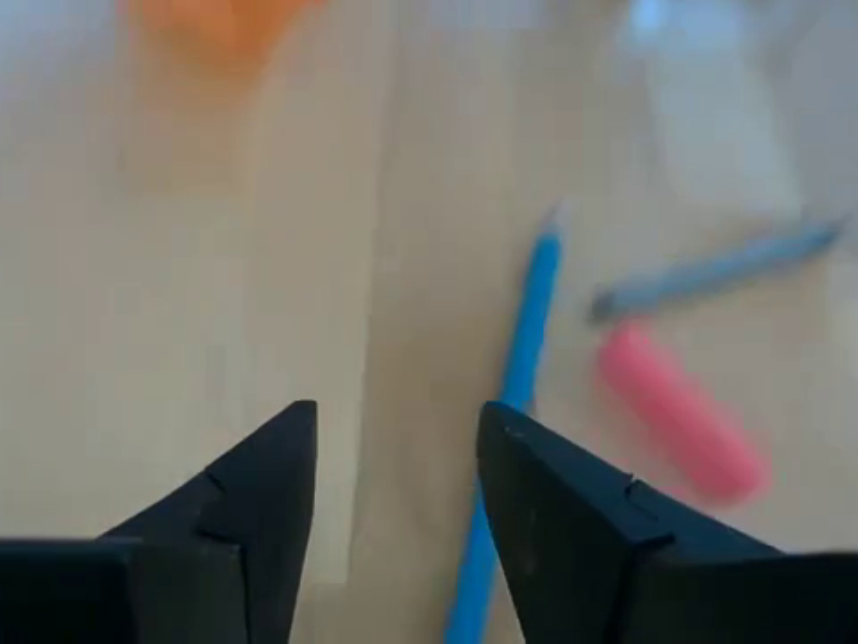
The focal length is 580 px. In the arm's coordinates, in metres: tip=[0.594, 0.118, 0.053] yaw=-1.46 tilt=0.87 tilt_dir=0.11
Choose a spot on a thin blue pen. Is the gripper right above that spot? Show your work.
Thin blue pen: pixel (529, 324)
Spot straight below the gripper: (390, 484)
Offset right in the image ≈ 0.041 m
Offset up in the image ≈ 0.044 m
Image right, in the arm's axes = (cos(yaw), sin(yaw)) = (cos(-1.46), sin(-1.46)) = (0.111, -0.994)
Image up, in the arm's axes = (-sin(yaw), cos(yaw)) = (0.994, 0.111)
Move = offset right × image right + offset up × image up = 0.041 × (0.111, -0.994) + 0.044 × (0.994, 0.111) = (0.048, -0.036) m
New position = tip + move = (0.594, 0.118) + (0.048, -0.036) = (0.642, 0.082) m
Length of the move = √(0.048² + (-0.036)²) = 0.060 m
Lined up (within 0.02 m)? 0.060 ≥ 0.02, so no
